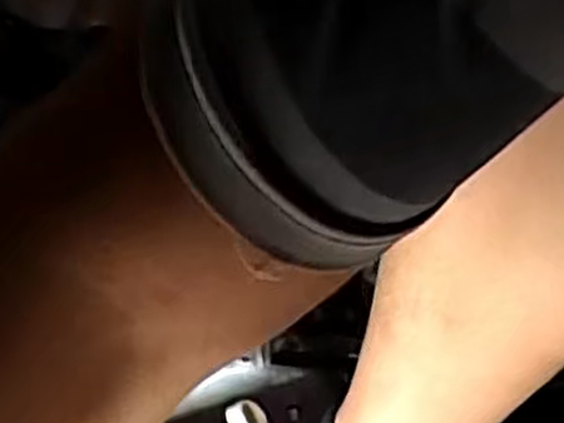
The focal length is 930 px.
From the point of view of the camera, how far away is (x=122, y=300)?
19.0 cm

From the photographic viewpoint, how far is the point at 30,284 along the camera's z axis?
0.609ft

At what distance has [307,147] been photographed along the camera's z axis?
17.7cm

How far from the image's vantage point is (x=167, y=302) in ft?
0.628

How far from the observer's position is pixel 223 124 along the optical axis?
17.5 centimetres

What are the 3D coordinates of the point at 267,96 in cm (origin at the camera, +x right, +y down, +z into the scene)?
(-0.3, -2.1, 17.4)

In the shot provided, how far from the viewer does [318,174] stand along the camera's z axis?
0.588ft

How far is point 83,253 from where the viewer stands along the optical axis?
0.185m

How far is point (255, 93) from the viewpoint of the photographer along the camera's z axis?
17.4 cm

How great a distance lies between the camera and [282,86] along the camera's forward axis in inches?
6.82

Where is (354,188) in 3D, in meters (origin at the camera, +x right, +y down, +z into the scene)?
(0.014, -0.004, 0.182)

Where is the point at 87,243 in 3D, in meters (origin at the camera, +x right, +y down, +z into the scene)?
(-0.039, 0.006, 0.185)
